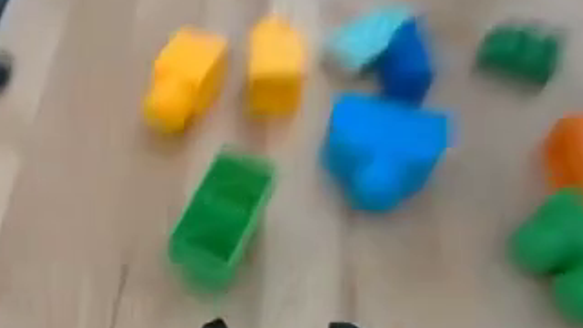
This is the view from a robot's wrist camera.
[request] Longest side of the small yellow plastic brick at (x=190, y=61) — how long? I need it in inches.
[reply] Best guess, 2.6 in.
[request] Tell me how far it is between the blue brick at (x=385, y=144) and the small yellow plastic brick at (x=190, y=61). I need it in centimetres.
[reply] My estimate is 12.3 cm.
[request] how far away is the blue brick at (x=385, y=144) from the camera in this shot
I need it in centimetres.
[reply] Depth: 31.7 cm.
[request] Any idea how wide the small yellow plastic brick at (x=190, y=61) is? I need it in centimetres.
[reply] That'd be about 4.3 cm.
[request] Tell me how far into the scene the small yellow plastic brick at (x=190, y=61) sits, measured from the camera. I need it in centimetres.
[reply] That's 34.9 cm.
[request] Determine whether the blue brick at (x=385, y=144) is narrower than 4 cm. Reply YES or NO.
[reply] NO.
